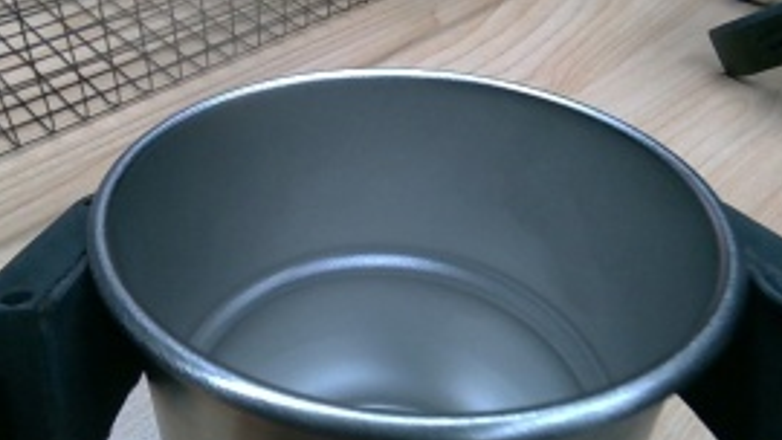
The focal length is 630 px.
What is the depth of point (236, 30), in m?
0.284
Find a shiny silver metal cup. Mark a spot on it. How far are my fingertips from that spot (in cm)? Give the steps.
Where the fingertips would meet: at (384, 224), depth ≈ 11.4 cm
Shiny silver metal cup: at (412, 261), depth ≈ 12.6 cm
Forward = object depth - fingertip depth = 12.6 - 11.4 = 1.2 cm
Right of the fingertips ≈ 0.7 cm
Down from the fingertips ≈ 0.8 cm
Distance = √(forward² + right² + down²) = √(1.2² + 0.7² + 0.8²) = 1.6 cm
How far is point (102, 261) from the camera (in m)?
0.067
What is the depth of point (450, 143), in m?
0.111
